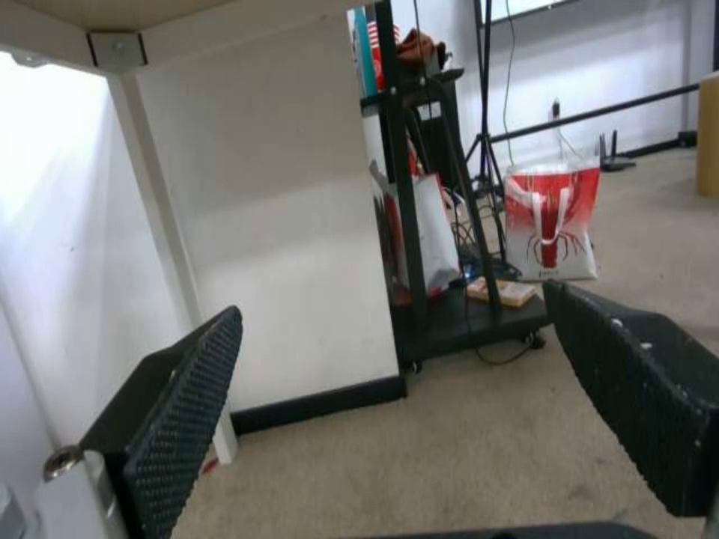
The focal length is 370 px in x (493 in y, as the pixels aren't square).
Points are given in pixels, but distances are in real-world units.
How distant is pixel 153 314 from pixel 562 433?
0.965 m

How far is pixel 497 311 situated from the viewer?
105.4 cm

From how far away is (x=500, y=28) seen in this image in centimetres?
270.0

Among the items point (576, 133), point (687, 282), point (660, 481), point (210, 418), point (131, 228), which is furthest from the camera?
point (576, 133)

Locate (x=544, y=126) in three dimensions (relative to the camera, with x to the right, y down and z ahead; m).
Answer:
(1.357, -0.844, 2.706)

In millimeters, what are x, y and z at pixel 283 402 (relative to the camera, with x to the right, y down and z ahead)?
(-205, 245, 964)

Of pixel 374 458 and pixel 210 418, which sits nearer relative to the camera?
pixel 210 418

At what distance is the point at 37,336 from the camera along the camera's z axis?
0.919 m

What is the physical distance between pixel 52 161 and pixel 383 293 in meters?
0.806

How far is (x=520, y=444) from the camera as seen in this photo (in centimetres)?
75.2

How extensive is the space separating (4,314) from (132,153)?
0.505 m

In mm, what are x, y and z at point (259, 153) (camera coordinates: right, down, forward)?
(-232, -213, 829)

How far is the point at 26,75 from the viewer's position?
78.2 cm

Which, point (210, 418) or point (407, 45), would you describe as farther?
point (407, 45)

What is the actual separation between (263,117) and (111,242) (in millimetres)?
438

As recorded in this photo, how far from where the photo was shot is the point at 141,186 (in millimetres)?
766

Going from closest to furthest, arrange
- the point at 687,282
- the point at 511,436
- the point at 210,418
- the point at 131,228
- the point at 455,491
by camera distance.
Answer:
the point at 210,418, the point at 455,491, the point at 511,436, the point at 131,228, the point at 687,282

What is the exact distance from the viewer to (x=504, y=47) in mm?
2732

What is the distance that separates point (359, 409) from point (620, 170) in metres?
2.656

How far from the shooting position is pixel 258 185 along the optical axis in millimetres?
845

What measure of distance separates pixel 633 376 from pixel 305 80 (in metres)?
0.815

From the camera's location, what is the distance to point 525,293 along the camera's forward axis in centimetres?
106.0

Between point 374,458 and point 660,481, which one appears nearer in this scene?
point 660,481
